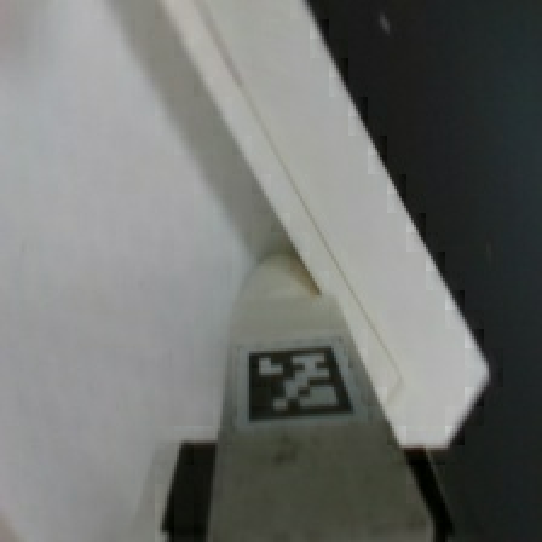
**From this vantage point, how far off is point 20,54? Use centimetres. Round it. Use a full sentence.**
Point 20,54 appears at a camera distance of 13 centimetres.

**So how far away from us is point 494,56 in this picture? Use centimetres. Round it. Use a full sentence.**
The estimated depth of point 494,56 from the camera is 13 centimetres.

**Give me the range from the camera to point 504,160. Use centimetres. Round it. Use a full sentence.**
Point 504,160 sits 14 centimetres from the camera.

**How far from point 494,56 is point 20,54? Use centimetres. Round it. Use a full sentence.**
The distance of point 20,54 from point 494,56 is about 16 centimetres.

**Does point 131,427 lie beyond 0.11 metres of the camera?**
yes

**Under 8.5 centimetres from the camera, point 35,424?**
no

